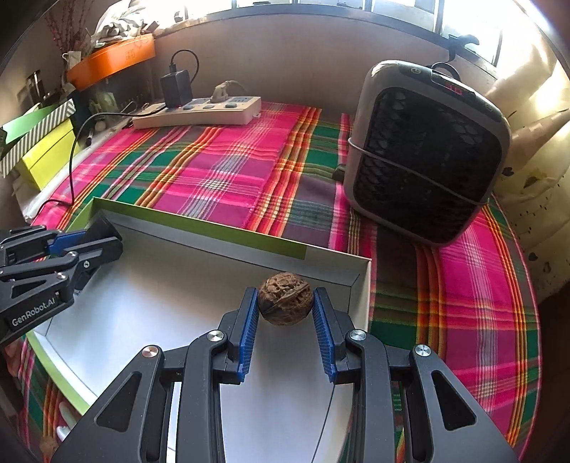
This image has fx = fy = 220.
What's the depth of the walnut @ <285, 298> in this frame?

10.5 centimetres.

Could you check if the spot at pixel <427, 121> is closer to the camera than 4 centimetres?

No.

Estimate the camera's range to the spot at pixel <315, 269>.

13.4 centimetres.

Tell me how far into the scene the spot at pixel <211, 309> sits, measured from the camera.

13.0 centimetres.

Less than 32 centimetres between the lens and the spot at pixel <129, 241>?

Yes.

distance camera the spot at pixel <263, 256>

13.9 centimetres.

How far off is the spot at pixel <328, 328> from whoever took this picture?

8.2 centimetres.

Depth reading at the spot at pixel <246, 140>?

26.1 centimetres.

